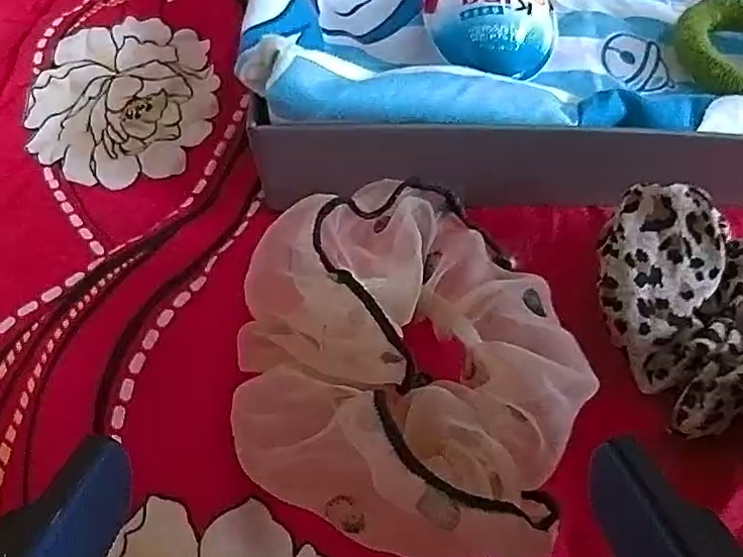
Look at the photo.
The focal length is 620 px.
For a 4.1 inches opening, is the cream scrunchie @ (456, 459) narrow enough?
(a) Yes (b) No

(a)

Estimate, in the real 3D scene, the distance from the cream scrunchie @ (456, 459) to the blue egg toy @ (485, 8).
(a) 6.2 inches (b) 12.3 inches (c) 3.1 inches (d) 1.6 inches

(a)

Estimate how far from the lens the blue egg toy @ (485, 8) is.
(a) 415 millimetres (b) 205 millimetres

(b)

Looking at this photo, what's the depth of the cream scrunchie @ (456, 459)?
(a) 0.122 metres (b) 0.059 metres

(a)

